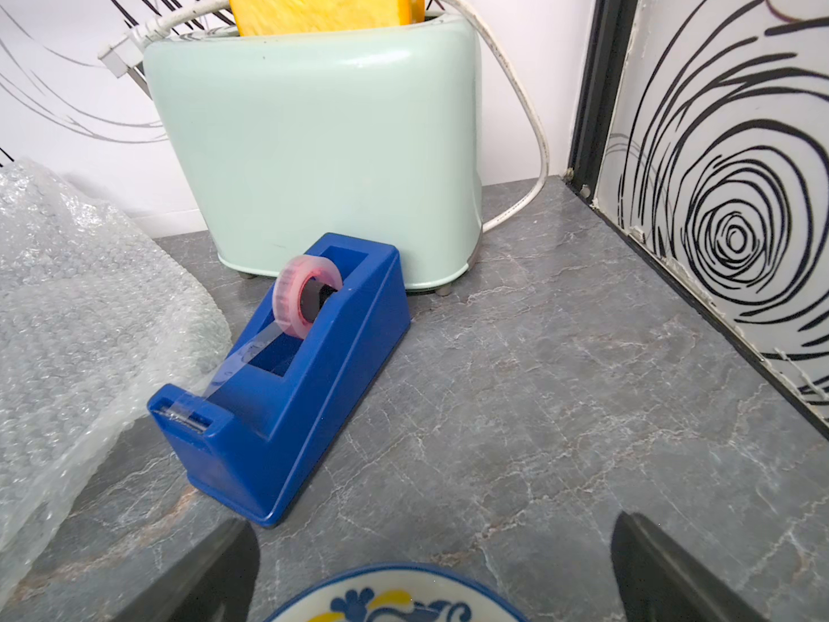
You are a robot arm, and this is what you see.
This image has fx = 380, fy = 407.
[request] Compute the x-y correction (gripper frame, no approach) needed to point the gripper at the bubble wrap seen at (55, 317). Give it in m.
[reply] left: 0.327 meters and down: 0.057 meters
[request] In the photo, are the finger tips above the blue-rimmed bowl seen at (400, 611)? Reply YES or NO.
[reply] YES
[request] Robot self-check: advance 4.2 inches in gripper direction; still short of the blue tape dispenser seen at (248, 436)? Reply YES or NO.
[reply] NO
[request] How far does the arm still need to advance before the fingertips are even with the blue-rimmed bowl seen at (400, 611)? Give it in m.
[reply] about 0.011 meters
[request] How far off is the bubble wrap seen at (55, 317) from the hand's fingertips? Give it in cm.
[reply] about 40.2 centimeters
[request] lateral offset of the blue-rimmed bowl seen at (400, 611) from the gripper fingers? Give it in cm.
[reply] left: 1.2 centimeters
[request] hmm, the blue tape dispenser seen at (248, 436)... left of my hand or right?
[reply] left
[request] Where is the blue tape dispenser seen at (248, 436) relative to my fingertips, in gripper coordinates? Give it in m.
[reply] left: 0.083 meters, down: 0.031 meters and forward: 0.066 meters
